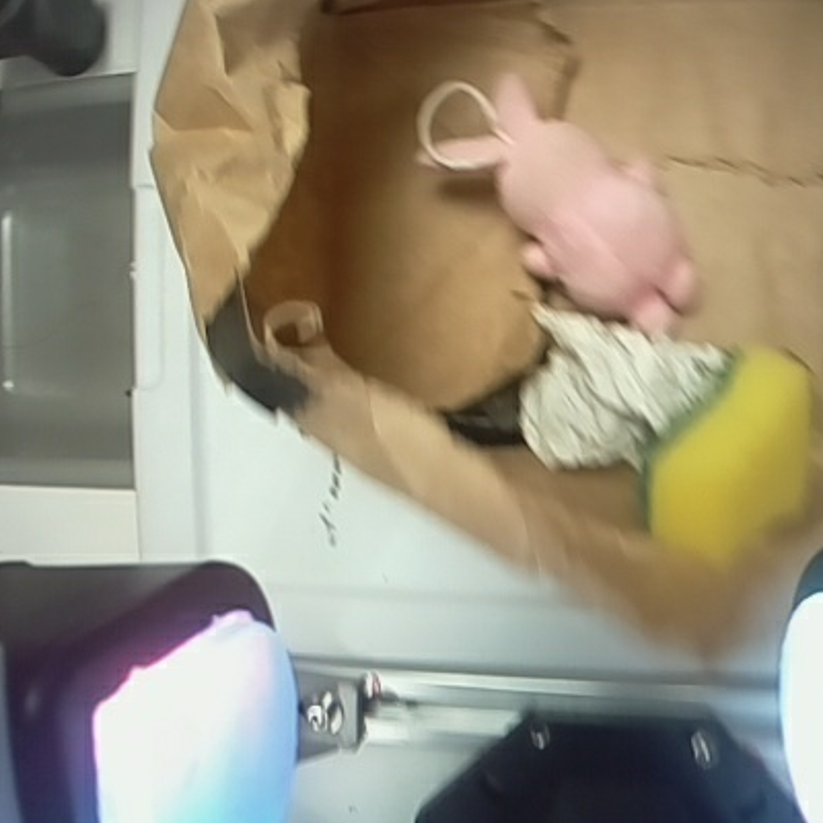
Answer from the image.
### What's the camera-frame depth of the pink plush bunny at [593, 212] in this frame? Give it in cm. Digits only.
21

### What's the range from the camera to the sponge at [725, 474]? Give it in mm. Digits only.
173

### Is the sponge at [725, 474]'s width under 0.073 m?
Yep.

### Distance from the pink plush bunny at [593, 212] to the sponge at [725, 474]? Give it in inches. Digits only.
3

